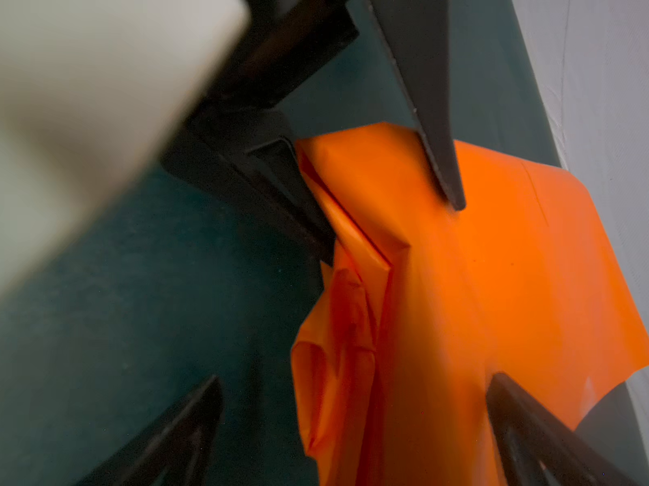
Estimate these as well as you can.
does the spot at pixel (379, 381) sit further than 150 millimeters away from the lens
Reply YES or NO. NO
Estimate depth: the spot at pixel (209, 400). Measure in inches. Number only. 3.8
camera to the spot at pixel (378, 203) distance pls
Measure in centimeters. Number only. 9.5
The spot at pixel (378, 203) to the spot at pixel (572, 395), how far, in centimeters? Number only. 14.3
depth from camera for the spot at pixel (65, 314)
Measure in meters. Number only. 0.115
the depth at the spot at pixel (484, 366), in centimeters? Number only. 9.9
